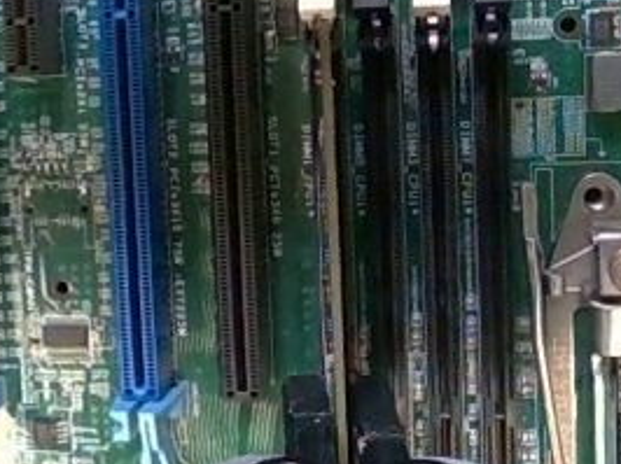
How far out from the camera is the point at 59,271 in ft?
0.624

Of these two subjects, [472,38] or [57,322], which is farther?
[57,322]

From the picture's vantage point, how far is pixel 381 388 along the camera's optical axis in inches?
6.12

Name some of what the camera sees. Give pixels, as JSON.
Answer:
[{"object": "ram", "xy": [330, 185]}]

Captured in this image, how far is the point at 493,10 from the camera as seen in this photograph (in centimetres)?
16.2

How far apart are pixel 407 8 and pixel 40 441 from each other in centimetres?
11.8

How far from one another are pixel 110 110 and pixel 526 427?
100 millimetres

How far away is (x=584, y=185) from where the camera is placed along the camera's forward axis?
0.565ft

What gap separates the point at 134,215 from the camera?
17.9 centimetres

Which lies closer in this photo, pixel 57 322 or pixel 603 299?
pixel 603 299

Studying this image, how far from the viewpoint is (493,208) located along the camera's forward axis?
17.3 centimetres

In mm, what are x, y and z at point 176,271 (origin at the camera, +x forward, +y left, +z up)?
(187, 27, -8)

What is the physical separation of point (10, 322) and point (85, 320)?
17mm

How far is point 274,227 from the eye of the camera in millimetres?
182

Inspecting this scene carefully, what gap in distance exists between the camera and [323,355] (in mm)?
184

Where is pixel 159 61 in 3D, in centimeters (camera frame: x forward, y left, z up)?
(18.0, 3.0, 3.4)

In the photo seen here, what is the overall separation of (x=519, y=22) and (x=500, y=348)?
0.061 m

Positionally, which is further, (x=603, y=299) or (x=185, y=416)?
(x=185, y=416)
